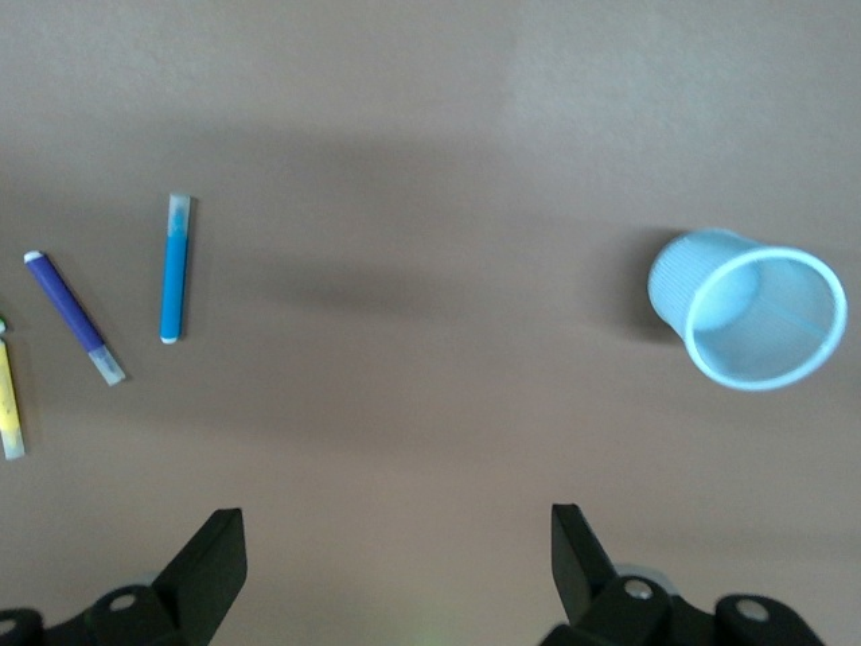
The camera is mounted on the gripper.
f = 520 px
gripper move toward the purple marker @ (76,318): Left: 307 mm / up: 31 mm / forward: 307 mm.
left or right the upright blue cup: Right.
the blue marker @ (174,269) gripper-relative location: Left: 203 mm / up: 74 mm / forward: 281 mm.
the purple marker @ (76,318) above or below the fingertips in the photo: Above.
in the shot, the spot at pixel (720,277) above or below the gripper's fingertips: Above.
